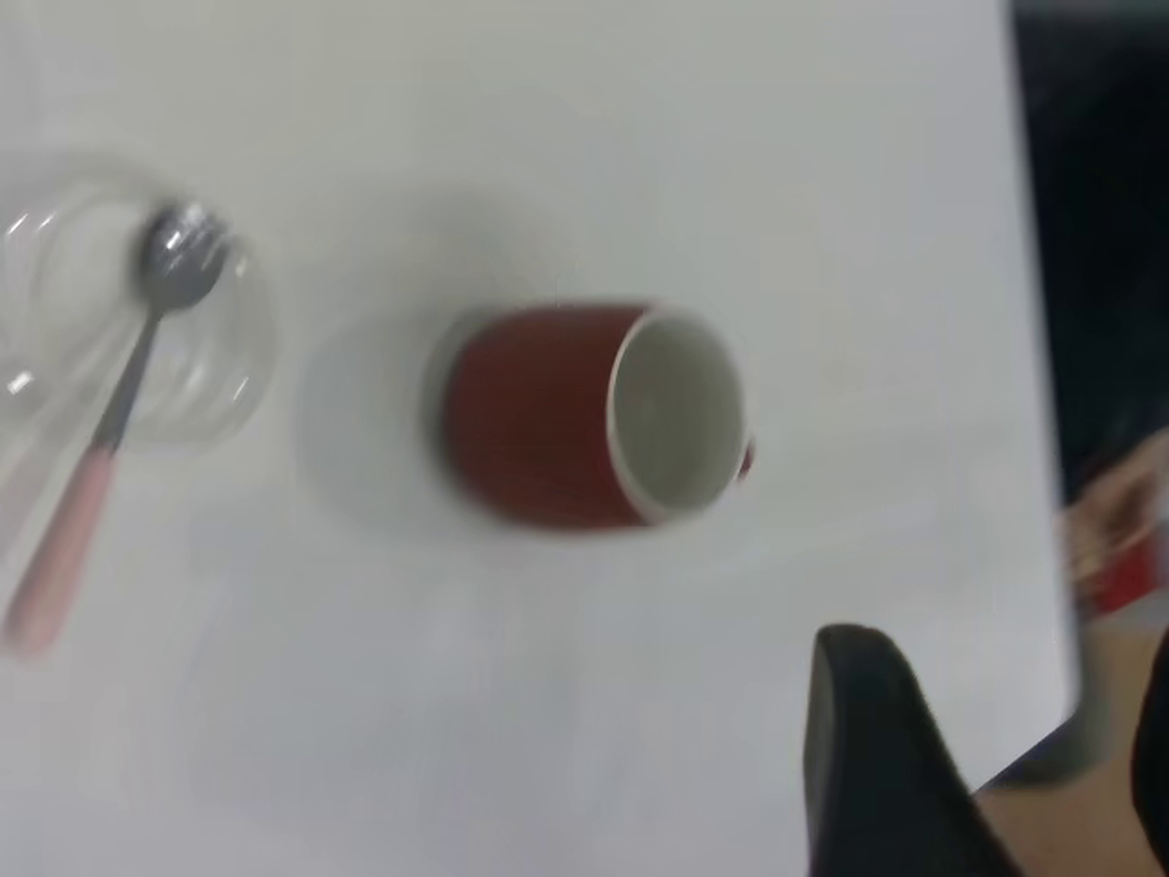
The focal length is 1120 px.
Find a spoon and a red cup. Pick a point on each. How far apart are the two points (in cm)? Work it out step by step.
Spoon: pixel (185, 247), depth ≈ 35.0 cm
Red cup: pixel (594, 415), depth ≈ 36.7 cm
Difference in the image plane ≈ 13.7 cm
Depth difference = 36.7 - 35.0 = 1.7 cm
Distance = √(difference in the image plane² + depth difference²) = √(13.7² + 1.7²) = 13.8 cm
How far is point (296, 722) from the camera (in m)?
0.379
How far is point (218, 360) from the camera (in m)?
0.359
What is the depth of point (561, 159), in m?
0.480
